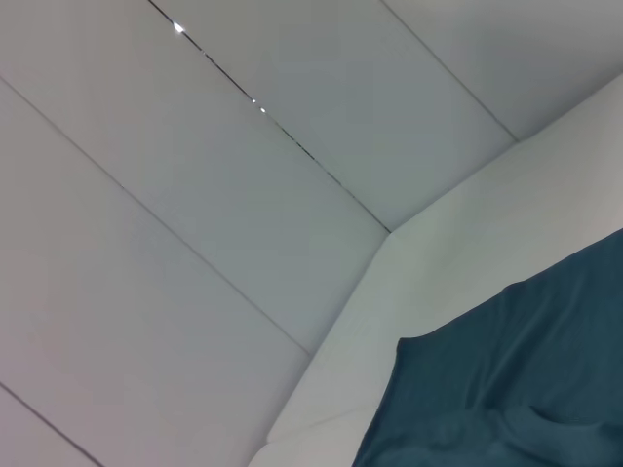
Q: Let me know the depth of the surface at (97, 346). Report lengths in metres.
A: 0.982 metres.
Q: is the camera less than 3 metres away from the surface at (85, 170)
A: yes
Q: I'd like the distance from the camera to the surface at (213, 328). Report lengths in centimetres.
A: It's about 110.0 centimetres away.
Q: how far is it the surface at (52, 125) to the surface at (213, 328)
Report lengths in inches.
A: My estimate is 18.8 inches.
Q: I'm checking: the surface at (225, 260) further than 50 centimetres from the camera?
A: yes
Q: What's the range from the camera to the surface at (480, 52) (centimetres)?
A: 101.9 centimetres.
